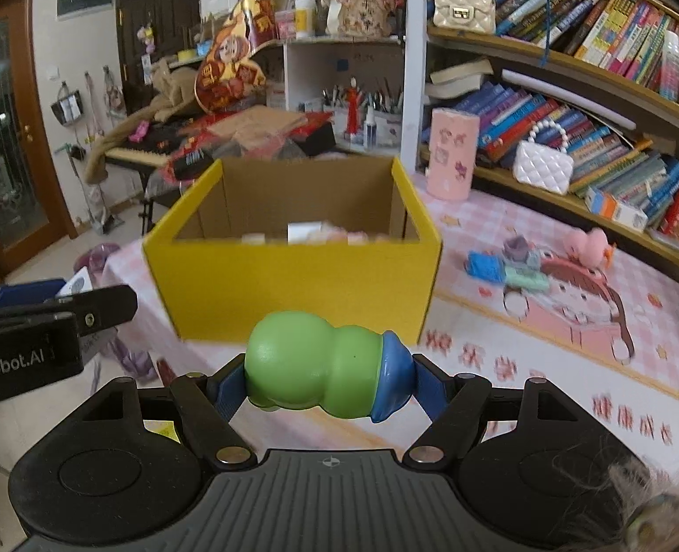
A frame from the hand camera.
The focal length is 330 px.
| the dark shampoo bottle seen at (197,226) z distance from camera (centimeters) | not in view |
| estimated depth of the green toy seen at (314,367) (centimeters) | 11.7 |
| more distant of the surface at (162,84) / the surface at (235,141) | surface at (162,84) |
| the surface at (454,21) distance from lens (centimeters) | 46.9 |
| can see the pink tablecloth | yes |
| open yellow box pixel | (296,279) |
